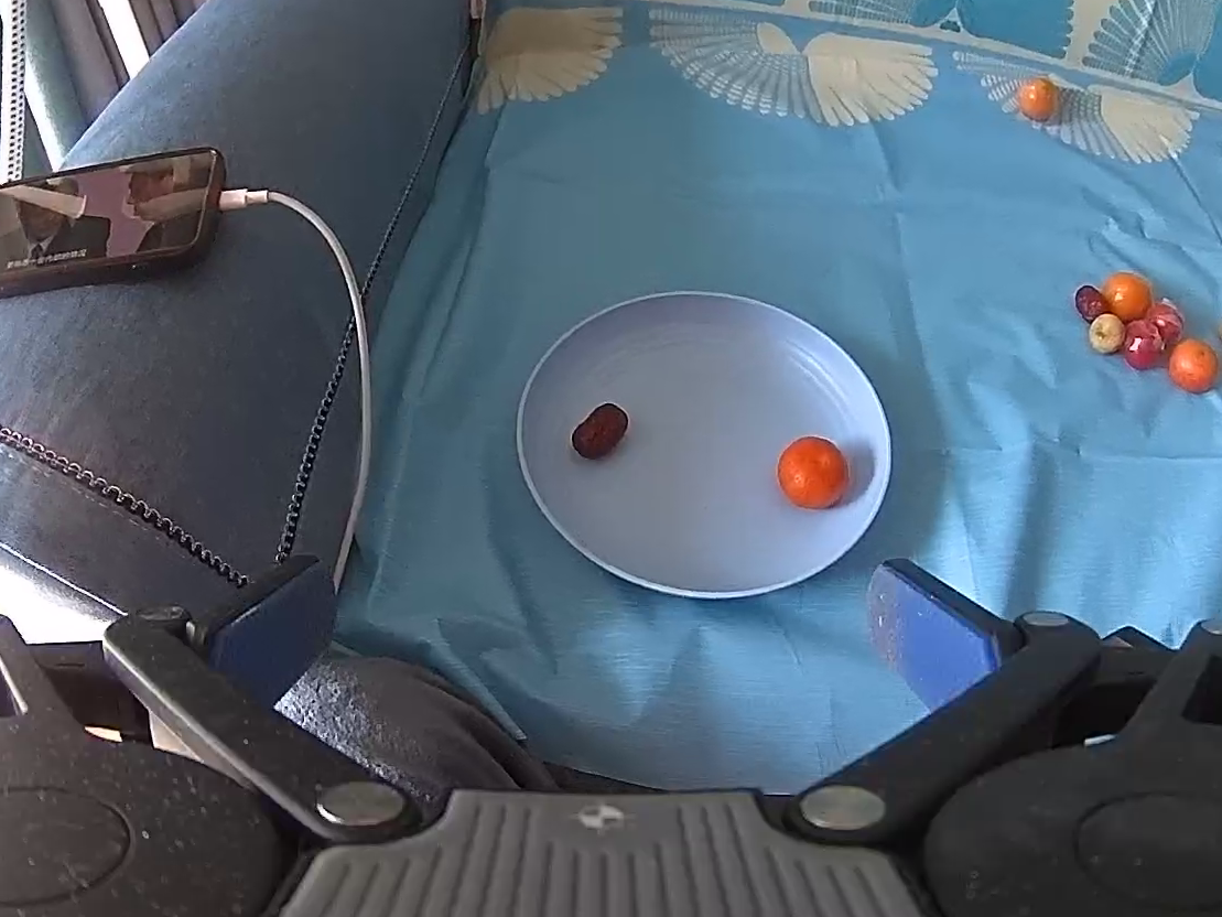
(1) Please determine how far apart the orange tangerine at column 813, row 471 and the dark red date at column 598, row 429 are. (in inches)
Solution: 5in
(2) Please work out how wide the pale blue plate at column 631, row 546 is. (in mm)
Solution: 201mm
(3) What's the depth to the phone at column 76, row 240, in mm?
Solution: 316mm
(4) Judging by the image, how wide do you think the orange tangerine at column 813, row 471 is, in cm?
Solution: 4cm
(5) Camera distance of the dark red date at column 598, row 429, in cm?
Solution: 44cm
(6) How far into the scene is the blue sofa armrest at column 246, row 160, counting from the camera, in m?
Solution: 0.39m
